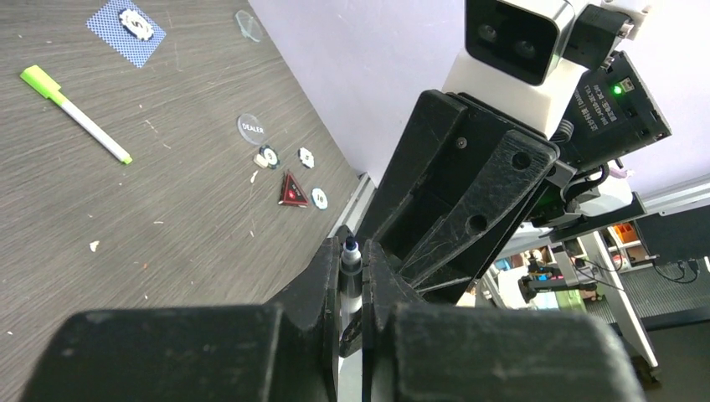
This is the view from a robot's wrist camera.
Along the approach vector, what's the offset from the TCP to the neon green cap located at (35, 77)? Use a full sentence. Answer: The approach depth from the fingertips to the neon green cap located at (35, 77) is about 20.0cm.
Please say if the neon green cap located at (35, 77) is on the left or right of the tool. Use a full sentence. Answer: In this image, the neon green cap located at (35, 77) sits on the gripper's left.
